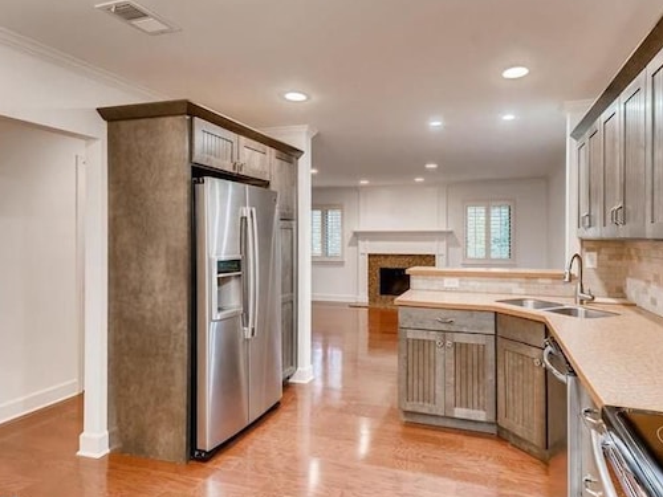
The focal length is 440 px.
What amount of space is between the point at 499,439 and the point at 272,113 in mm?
3097

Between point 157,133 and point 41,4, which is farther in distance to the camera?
point 157,133

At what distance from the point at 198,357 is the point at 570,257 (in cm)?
287

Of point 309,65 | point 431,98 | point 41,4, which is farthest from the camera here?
point 431,98

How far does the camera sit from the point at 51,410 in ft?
12.4

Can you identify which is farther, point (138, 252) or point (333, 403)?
point (333, 403)

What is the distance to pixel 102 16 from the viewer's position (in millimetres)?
2170

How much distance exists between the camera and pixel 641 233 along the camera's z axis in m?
1.82

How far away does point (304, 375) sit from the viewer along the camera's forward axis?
4.28 m

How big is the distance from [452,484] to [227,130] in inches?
105

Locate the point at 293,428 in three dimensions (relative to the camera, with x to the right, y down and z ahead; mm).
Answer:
(-270, 1323, 3234)

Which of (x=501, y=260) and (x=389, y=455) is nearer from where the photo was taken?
(x=389, y=455)

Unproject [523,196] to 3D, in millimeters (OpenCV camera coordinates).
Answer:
(3589, -967, 7895)

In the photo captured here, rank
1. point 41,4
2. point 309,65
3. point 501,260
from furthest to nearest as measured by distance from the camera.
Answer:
1. point 501,260
2. point 309,65
3. point 41,4

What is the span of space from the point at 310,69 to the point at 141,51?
98 centimetres

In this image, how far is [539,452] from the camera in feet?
8.54

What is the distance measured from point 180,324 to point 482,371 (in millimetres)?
2017

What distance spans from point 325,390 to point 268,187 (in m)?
1.92

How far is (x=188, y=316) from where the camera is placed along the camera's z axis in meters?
2.75

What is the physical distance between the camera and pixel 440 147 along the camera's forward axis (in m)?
5.09

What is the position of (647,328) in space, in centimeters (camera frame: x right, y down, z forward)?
(160, 40, 210)

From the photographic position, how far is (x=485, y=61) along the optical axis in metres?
2.57

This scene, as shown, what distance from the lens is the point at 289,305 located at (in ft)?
13.5
